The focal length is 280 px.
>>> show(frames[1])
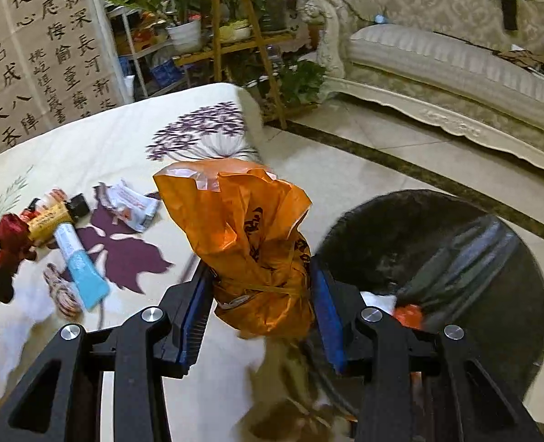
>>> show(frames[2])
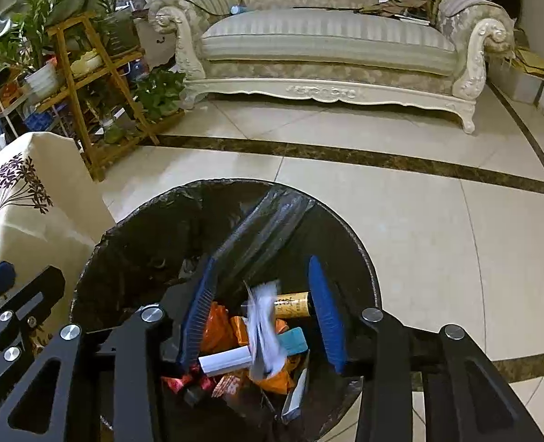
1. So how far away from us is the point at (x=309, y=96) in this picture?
1287 mm.
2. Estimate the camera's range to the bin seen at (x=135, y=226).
277 mm.
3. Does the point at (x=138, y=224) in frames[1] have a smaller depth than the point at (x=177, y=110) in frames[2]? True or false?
True.
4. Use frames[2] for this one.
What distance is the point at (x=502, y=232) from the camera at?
785 mm.
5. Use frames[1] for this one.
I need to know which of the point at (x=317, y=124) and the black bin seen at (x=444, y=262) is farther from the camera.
The point at (x=317, y=124).
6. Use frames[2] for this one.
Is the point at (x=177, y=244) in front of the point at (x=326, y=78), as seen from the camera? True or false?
True.
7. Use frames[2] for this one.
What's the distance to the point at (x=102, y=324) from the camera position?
225 mm.
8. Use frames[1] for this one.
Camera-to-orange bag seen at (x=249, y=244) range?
102 mm.
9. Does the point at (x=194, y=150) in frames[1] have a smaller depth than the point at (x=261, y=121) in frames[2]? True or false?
True.
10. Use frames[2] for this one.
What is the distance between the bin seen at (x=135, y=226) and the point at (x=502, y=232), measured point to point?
1124 mm.
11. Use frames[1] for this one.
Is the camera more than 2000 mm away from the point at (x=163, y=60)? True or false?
False.
